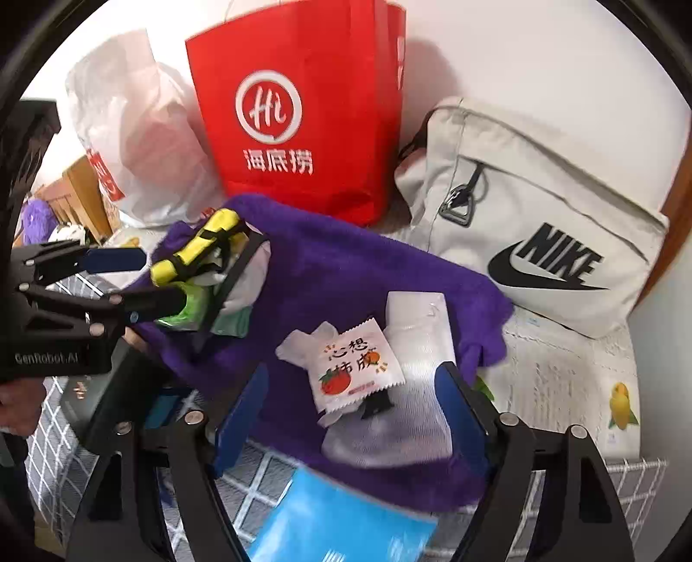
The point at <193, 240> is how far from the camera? ~23.7 cm.
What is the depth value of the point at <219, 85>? ~20.0 cm.
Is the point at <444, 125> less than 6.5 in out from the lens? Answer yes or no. No.
